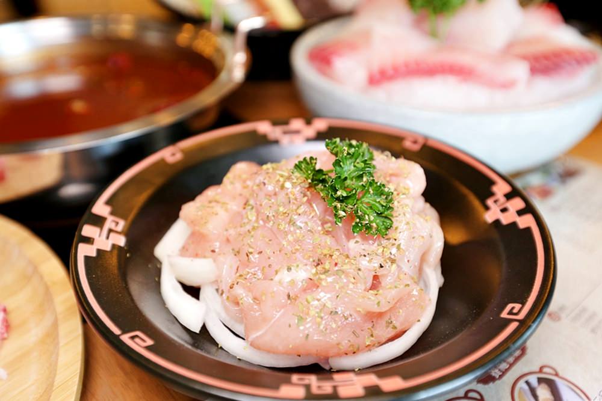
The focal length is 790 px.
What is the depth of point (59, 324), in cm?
35.3
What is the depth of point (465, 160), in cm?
39.3
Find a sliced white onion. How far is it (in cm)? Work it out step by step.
Position in the image: (248, 349)
Edge pixels: (204, 325), (316, 362)
Apparent span = sqrt((316 - 204)^2 + (362 - 325)^2) = 118 px
Real span: about 4.9 cm
Depth = focal length * real span / apparent span = 790 * 4.9 / 118 = 32.8 cm
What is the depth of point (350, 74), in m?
0.477
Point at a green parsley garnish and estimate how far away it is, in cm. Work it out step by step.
Position in the image: (351, 187)
Edge pixels: (326, 141), (387, 231)
Apparent span = sqrt((387 - 326)^2 + (231 - 141)^2) = 109 px
Real span: about 4.7 cm
Depth = focal length * real span / apparent span = 790 * 4.7 / 109 = 34.1 cm
